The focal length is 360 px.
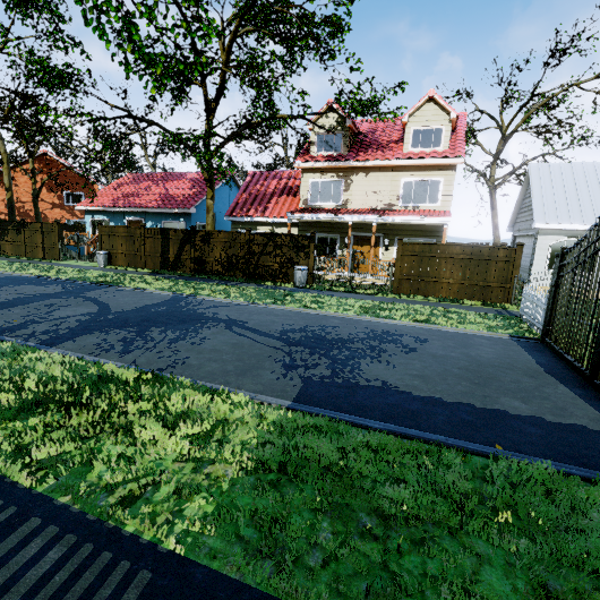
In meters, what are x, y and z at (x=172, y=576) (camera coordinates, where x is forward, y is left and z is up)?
(2.50, 0.91, -1.96)

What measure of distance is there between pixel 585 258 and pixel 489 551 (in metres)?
7.54

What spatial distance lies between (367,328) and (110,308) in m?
7.92

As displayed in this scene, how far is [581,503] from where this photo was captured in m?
3.70

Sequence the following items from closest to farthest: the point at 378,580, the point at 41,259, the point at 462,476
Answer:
1. the point at 378,580
2. the point at 462,476
3. the point at 41,259

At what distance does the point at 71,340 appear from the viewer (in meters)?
7.84

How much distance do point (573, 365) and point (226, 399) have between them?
24.2 ft

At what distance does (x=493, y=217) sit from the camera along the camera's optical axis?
32659mm

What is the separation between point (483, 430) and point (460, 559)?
262cm

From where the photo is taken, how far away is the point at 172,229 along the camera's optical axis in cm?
1955

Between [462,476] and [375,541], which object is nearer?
[375,541]

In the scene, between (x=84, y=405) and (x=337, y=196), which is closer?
(x=84, y=405)

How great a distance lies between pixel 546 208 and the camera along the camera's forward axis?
17854 millimetres

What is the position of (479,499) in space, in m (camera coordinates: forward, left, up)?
(3.63, -1.75, -1.96)

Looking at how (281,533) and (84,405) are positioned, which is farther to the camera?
(84,405)

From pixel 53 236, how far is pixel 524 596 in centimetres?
2734

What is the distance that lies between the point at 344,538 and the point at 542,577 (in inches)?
56.1

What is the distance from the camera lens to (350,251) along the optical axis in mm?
20509

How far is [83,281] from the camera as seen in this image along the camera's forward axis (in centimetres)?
1597

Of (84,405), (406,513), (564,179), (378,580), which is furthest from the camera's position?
(564,179)

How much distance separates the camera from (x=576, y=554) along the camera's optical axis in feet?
9.67

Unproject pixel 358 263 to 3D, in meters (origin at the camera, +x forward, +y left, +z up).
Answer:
(20.51, -3.21, 2.05)

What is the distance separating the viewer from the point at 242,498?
132 inches
